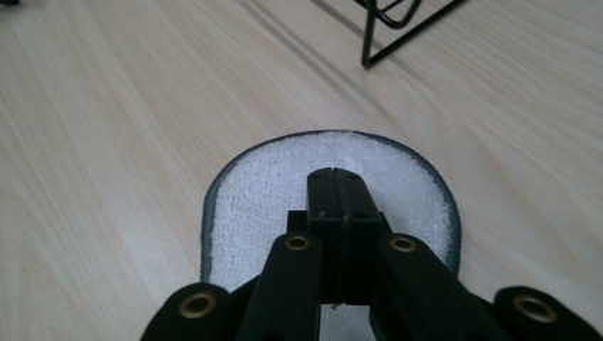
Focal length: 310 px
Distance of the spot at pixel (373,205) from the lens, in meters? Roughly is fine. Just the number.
0.08
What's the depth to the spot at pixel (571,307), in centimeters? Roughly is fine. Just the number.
11
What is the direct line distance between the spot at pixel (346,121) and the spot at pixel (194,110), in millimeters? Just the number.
79
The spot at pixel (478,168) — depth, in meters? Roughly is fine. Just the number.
0.14
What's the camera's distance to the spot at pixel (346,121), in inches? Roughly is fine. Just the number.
6
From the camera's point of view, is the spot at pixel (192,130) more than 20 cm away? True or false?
false
